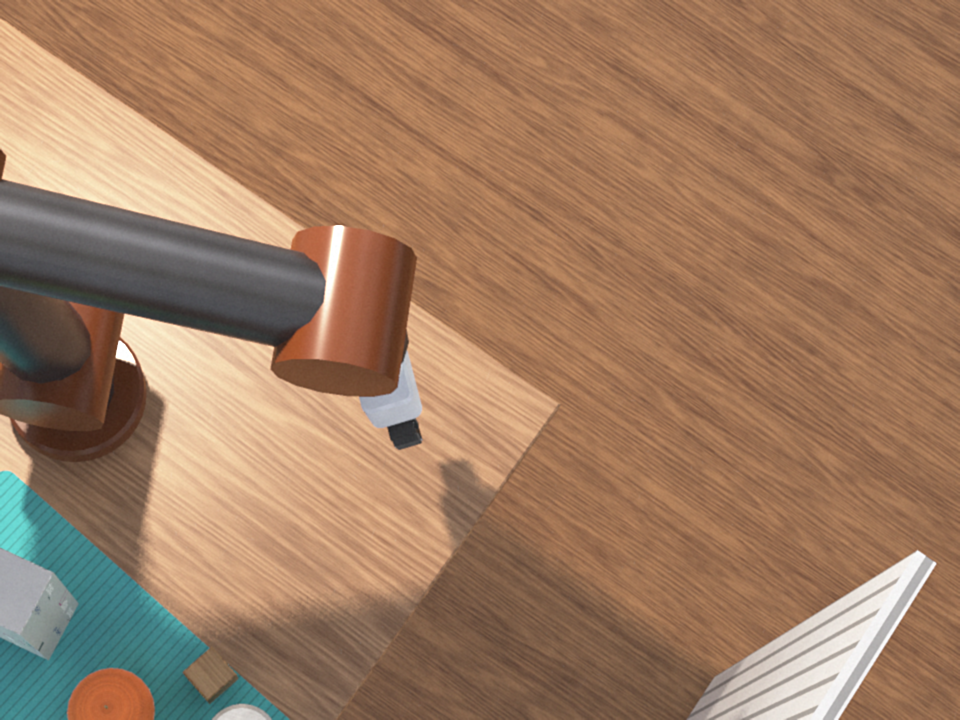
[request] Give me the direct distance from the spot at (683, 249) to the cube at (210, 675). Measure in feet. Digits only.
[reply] 3.9
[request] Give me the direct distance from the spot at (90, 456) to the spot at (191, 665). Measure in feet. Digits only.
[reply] 0.8
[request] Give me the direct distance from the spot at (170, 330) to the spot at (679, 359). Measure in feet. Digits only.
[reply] 3.3
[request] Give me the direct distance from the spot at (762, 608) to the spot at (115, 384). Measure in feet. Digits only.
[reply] 3.6
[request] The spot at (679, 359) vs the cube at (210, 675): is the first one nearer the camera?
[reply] No.
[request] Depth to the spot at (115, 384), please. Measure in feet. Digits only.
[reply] 6.3
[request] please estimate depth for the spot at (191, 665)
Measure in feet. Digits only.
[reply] 6.1
